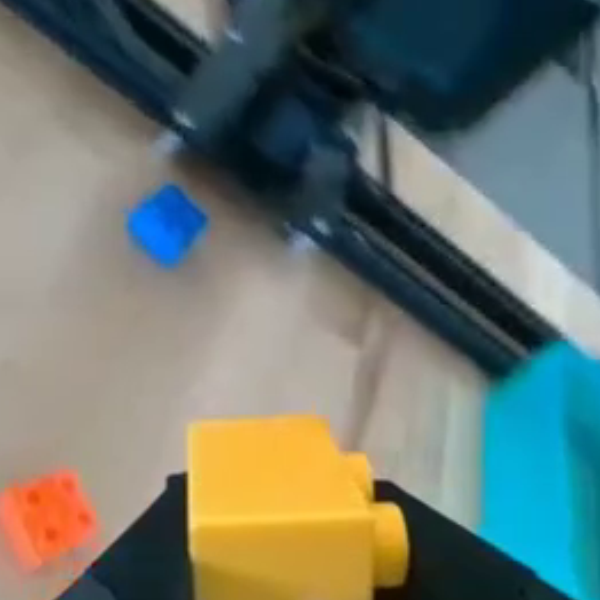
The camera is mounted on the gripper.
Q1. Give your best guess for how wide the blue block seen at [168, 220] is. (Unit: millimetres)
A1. approx. 39 millimetres

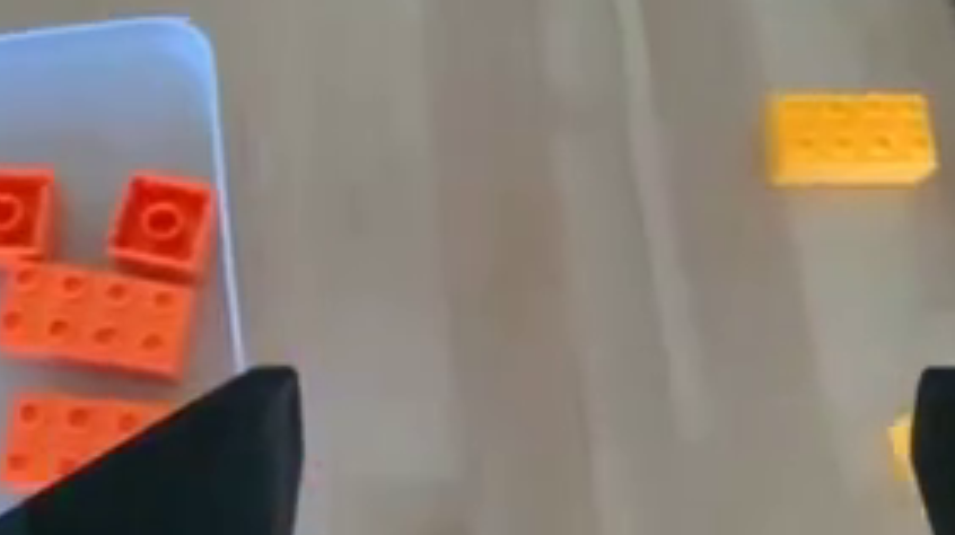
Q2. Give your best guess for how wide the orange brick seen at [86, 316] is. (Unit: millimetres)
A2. approx. 33 millimetres

